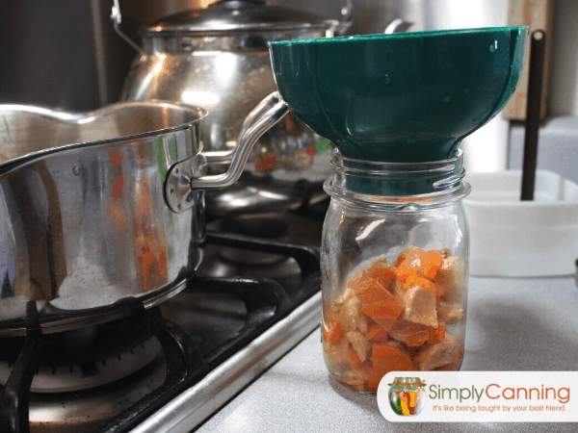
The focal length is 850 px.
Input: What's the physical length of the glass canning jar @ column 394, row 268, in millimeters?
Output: 135
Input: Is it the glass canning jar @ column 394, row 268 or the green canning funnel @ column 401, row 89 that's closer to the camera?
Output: green canning funnel
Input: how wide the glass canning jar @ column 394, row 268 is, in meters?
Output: 0.086
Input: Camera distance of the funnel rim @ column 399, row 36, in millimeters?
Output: 426
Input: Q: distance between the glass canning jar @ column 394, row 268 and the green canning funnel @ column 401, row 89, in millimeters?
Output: 117
